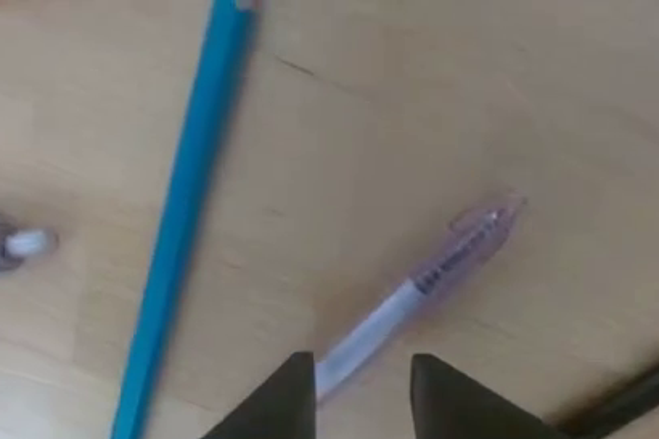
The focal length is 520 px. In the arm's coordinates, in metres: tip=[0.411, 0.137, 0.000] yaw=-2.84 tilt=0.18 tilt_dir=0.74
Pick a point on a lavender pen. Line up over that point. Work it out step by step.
Lavender pen: pixel (415, 298)
Going straight down, the gripper lands at: (379, 364)
Gap right in the image ≈ 0.006 m
Gap up in the image ≈ 0.017 m
Image right, in the arm's axes = (cos(yaw), sin(yaw)) = (cos(-2.84), sin(-2.84)) = (-0.955, -0.297)
Image up, in the arm's axes = (-sin(yaw), cos(yaw)) = (0.297, -0.955)
Move = gap right × image right + gap up × image up = 0.006 × (-0.955, -0.297) + 0.017 × (0.297, -0.955) = (-0.001, -0.018) m
Goal = tip + move = (0.411, 0.137) + (-0.001, -0.018) = (0.410, 0.119) m
Distance to move = √((-0.001)² + (-0.018)²) = 0.018 m
Lined up before moving (within 0.02 m)? 0.018 < 0.02, so yes
